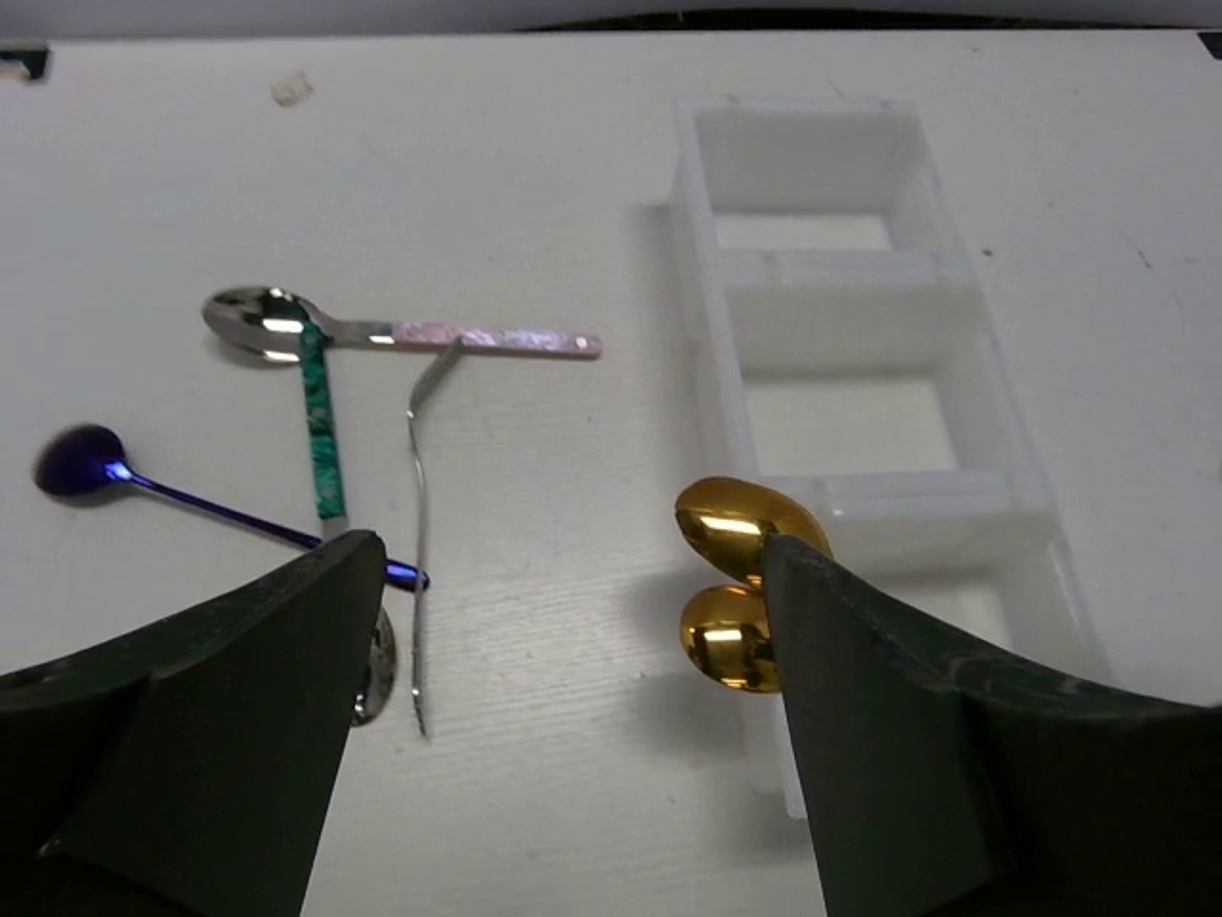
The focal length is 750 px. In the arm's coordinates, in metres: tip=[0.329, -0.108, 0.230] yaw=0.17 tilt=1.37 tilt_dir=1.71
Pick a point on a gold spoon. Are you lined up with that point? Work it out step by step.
Gold spoon: pixel (728, 516)
Spot straight below the gripper: (531, 722)
Gap right in the image ≈ 0.071 m
Gap up in the image ≈ 0.065 m
Image right, in the arm's axes = (cos(yaw), sin(yaw)) = (cos(0.17), sin(0.17)) = (0.986, 0.169)
Image up, in the arm's axes = (-sin(yaw), cos(yaw)) = (-0.169, 0.986)
Move = gap right × image right + gap up × image up = 0.071 × (0.986, 0.169) + 0.065 × (-0.169, 0.986) = (0.059, 0.076) m
Target = tip + move = (0.329, -0.108) + (0.059, 0.076) = (0.388, -0.032) m
Distance to move = √(0.059² + 0.076²) = 0.096 m
Lined up (within 0.02 m)? 0.096 ≥ 0.02, so no
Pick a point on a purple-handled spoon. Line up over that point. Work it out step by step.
Purple-handled spoon: pixel (83, 459)
Spot straight below the gripper: (531, 722)
Gap right in the image ≈ -0.224 m
Gap up in the image ≈ 0.116 m
Image right, in the arm's axes = (cos(yaw), sin(yaw)) = (cos(0.17), sin(0.17)) = (0.986, 0.169)
Image up, in the arm's axes = (-sin(yaw), cos(yaw)) = (-0.169, 0.986)
Move = gap right × image right + gap up × image up = -0.224 × (0.986, 0.169) + 0.116 × (-0.169, 0.986) = (-0.240, 0.077) m
Target = tip + move = (0.329, -0.108) + (-0.240, 0.077) = (0.089, -0.031) m
Distance to move = √((-0.240)² + 0.077²) = 0.252 m
Lined up to begin with (within 0.02 m)? 0.252 ≥ 0.02, so no
